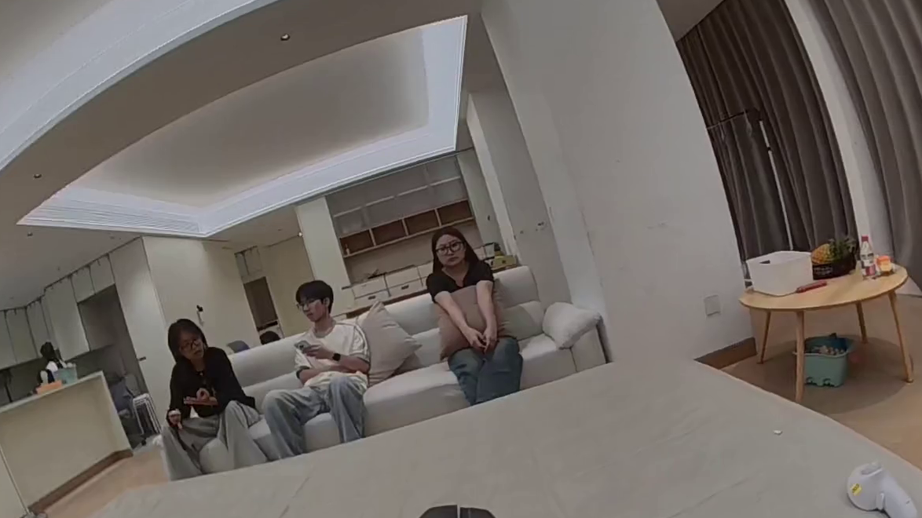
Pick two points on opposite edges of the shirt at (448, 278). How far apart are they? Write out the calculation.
Physical span: about 37.7 cm
Endpoints: (426, 285), (490, 268)
Apparent span = sqrt((490 - 426)^2 + (285 - 268)^2) = 66 px
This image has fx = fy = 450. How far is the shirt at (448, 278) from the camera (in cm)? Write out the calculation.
Distance from the camera = focal length * physical span / apparent span = 450 * 37.7 / 66 = 257.0 cm
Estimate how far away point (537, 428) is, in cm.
100.5
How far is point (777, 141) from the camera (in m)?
2.71
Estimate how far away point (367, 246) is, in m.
6.02
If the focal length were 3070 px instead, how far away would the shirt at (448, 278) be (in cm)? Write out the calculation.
Distance from the camera = focal length * physical span / apparent span = 3070 * 37.7 / 66 = 1753.6 cm
